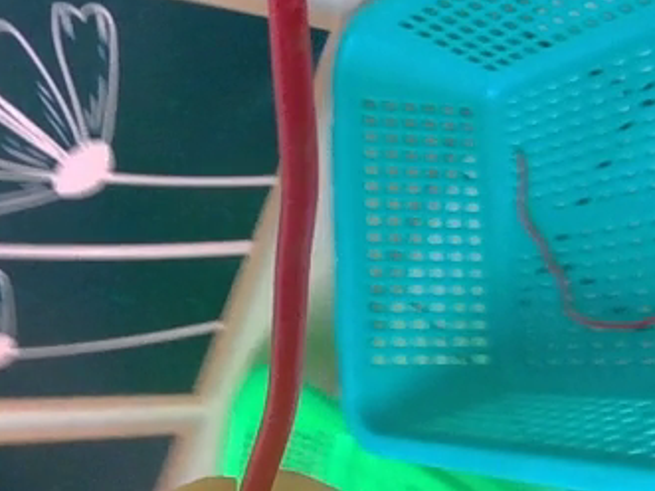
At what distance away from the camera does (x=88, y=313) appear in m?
0.530

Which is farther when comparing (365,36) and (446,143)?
(446,143)

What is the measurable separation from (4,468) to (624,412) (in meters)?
0.439

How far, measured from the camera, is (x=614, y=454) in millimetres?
338

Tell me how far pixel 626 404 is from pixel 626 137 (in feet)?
0.470

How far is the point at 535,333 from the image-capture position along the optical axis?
487 mm

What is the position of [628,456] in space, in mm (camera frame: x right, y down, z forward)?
(120, 85, 333)

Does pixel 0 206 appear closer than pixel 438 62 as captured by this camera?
Yes

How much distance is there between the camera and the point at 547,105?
0.495 meters

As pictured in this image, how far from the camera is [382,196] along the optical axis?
49.1cm

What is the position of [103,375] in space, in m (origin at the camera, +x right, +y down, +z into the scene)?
(-0.167, 0.097, 0.570)

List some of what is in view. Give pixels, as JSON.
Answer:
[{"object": "teal plastic mesh basket", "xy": [430, 240]}, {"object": "thin red wire", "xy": [285, 145]}]

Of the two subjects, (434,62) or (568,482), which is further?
(434,62)

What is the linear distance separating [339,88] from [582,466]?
0.862 feet

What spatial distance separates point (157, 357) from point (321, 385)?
0.426 ft

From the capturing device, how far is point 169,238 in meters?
0.526

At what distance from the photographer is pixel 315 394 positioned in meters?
0.576

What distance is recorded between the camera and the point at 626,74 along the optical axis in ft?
1.474
